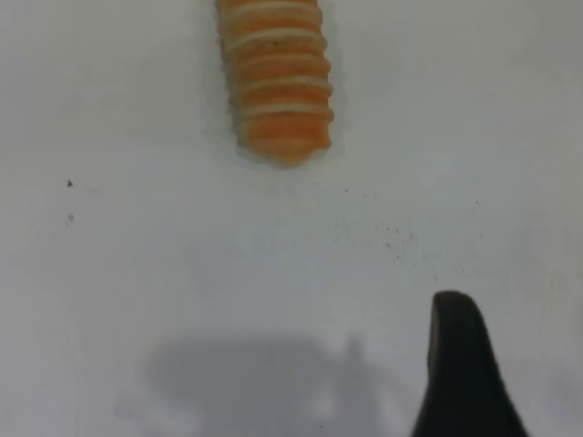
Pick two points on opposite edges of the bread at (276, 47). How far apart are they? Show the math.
True size ≈ 5.8 cm
Edge pixels: (221, 57), (325, 40)
Size in pixels = sqrt((325 - 221)^2 + (57 - 40)^2) = 105 px
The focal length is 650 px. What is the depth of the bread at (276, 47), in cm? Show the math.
Depth = focal length * true size / size in pixels = 650 * 5.8 / 105 = 35.9 cm
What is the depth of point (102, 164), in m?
0.365
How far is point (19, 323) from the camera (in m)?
0.334
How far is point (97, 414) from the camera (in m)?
0.325
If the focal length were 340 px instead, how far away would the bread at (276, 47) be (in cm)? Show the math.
Depth = focal length * true size / size in pixels = 340 * 5.8 / 105 = 18.8 cm
